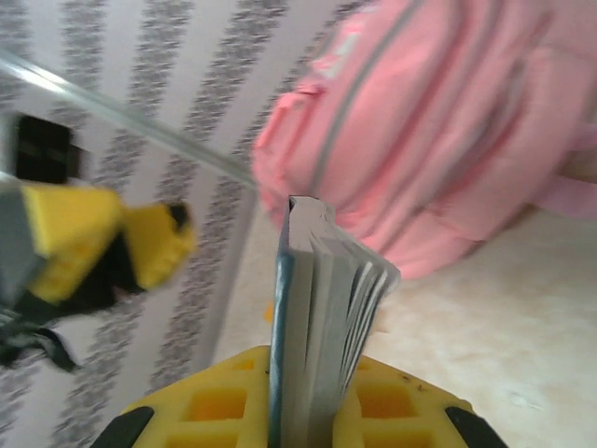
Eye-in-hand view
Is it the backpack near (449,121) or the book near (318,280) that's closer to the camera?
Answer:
The book.
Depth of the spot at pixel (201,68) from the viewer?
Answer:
Roughly 73.3 cm.
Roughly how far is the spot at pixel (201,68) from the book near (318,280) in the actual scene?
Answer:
Roughly 77.8 cm.
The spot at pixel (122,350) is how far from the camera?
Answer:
Roughly 75.6 cm.
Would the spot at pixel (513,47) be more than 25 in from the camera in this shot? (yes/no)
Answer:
No.
